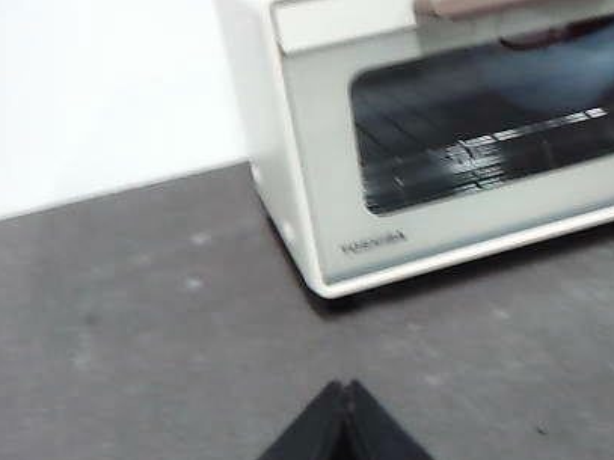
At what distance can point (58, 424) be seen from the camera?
393 millimetres

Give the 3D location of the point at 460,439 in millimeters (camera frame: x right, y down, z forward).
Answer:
(75, 103, 328)

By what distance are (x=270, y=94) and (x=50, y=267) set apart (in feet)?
0.99

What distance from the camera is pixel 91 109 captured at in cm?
69.4

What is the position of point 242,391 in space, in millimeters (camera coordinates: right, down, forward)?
(-37, 93, 391)

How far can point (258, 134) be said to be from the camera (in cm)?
48.3

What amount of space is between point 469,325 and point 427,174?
96mm

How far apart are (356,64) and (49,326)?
0.953 ft

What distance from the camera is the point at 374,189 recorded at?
1.329ft

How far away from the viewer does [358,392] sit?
0.12 meters

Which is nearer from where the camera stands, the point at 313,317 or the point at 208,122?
the point at 313,317

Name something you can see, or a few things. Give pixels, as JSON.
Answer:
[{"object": "oven", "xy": [513, 83]}]

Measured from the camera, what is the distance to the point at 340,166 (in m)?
0.39

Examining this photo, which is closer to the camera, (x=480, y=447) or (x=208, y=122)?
(x=480, y=447)

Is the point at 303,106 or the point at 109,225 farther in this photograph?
the point at 109,225

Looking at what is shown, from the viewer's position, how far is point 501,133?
418 mm

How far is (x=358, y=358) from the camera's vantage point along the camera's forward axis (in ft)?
1.31

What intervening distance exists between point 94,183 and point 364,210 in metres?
0.41
